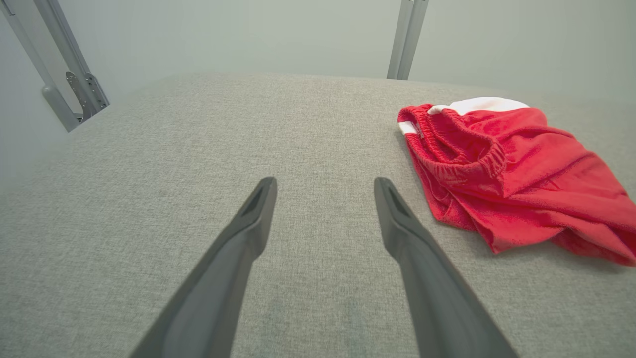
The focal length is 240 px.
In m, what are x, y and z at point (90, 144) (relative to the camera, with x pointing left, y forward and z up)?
(0.256, 0.261, 0.027)

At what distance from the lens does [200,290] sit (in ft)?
0.20

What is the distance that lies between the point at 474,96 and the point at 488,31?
0.47 meters

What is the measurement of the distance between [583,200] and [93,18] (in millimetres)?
1092

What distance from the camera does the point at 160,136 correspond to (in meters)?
0.27

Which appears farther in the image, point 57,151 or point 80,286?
point 57,151

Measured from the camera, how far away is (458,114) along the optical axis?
8.82 inches

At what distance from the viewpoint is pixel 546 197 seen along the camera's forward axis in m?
0.17

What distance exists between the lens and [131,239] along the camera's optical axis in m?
0.17

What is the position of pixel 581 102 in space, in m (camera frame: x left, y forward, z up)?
(-0.448, 0.391, 0.112)

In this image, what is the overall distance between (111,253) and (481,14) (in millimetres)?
897

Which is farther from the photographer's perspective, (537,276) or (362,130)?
(362,130)

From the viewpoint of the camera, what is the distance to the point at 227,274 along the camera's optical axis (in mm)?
66

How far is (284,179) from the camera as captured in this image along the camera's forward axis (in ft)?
0.72

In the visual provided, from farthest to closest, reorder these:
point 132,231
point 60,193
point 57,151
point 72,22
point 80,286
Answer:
point 72,22
point 57,151
point 60,193
point 132,231
point 80,286

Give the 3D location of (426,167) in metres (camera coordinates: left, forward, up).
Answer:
(-0.098, 0.220, 0.001)

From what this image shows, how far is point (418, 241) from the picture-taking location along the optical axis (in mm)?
73

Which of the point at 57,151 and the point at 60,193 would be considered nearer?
the point at 60,193

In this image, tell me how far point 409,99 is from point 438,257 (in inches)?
12.92

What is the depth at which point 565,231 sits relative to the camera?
171 mm

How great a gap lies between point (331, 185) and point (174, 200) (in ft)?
0.44

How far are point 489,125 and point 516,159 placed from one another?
4.4 cm

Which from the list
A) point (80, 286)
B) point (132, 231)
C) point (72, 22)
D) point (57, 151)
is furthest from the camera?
point (72, 22)
